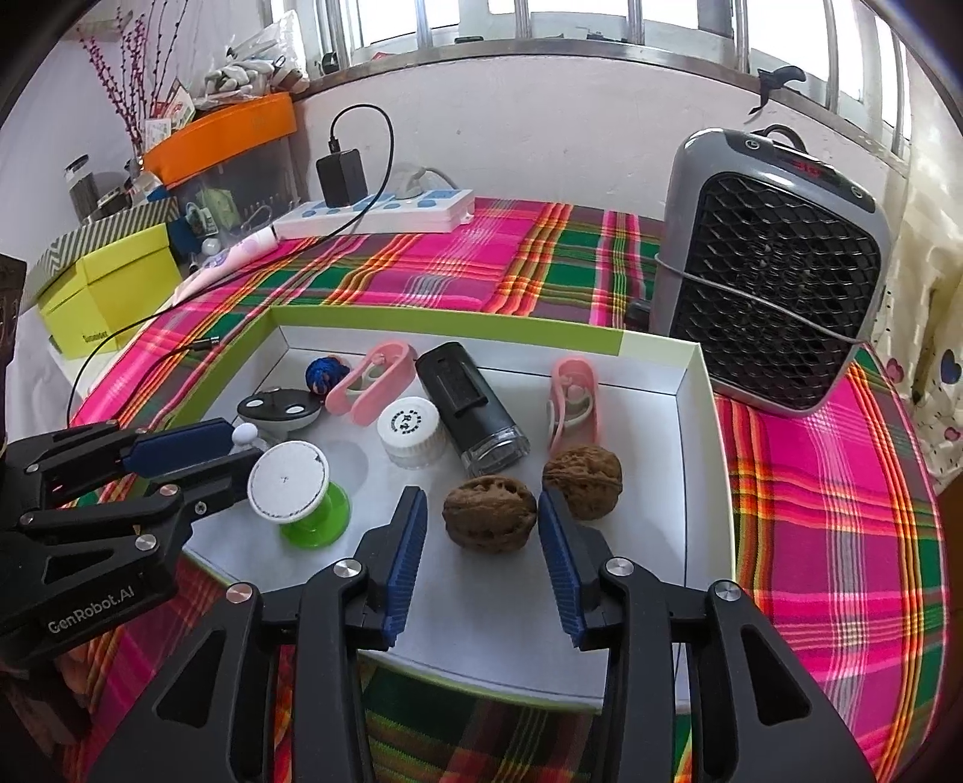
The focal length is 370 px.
Give the position of the walnut in the camera frame (x right, y down, z forward), in millimetres.
Answer:
(3, 37, 115)
quick one: x, y, z of the grey fan heater from the camera in millimetres? axes x right, y down, z forward.
Answer:
(124, -55, 110)
The camera defines the axes x right, y down, z forward. What's the position of the blue yarn ball relative to it in millimetres?
Answer:
(-78, -17, 179)
